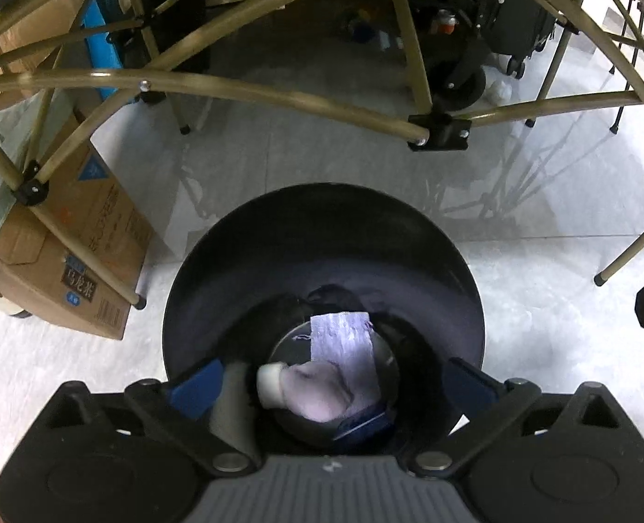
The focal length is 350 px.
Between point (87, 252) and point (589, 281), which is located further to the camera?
point (589, 281)

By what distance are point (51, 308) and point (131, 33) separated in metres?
0.663

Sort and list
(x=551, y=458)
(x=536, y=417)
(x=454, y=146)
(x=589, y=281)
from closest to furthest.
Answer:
(x=551, y=458) < (x=536, y=417) < (x=454, y=146) < (x=589, y=281)

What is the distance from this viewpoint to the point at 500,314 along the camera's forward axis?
489 mm

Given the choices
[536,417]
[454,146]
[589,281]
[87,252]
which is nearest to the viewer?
[536,417]

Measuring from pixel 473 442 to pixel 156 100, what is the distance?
1.008 m

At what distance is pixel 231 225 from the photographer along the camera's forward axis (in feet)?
0.854

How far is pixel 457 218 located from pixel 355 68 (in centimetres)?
51.4

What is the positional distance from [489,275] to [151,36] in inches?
29.29

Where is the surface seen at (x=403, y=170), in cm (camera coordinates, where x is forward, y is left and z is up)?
(63.1, -15.3, 17.3)

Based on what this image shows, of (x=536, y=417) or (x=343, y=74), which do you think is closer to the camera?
(x=536, y=417)

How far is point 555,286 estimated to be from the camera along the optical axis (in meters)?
0.503

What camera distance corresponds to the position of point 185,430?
2.70 inches

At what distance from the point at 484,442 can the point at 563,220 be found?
0.684 meters

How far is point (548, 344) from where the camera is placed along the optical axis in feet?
1.503

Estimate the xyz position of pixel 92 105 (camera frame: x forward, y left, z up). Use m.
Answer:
(0.758, 0.658, 0.454)

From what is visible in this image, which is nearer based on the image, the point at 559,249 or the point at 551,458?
the point at 551,458

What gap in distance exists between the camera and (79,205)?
15.02 inches

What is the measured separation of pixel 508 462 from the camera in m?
0.052

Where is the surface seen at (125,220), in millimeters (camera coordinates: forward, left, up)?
(501, 323, 70)

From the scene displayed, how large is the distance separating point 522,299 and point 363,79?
63.2cm

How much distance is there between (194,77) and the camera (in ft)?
0.616

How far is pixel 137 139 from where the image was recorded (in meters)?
0.737
